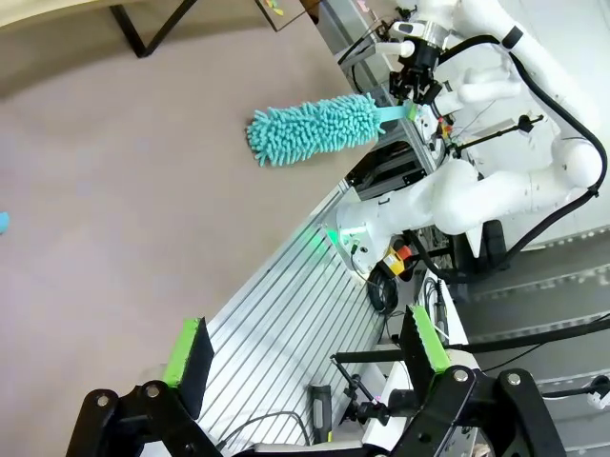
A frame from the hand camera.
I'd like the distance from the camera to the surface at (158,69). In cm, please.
roughly 48.0 centimetres

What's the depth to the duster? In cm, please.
roughly 60.8 centimetres

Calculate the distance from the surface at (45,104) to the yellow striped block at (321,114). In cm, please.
yellow striped block not visible

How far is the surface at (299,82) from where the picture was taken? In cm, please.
roughly 76.8 centimetres

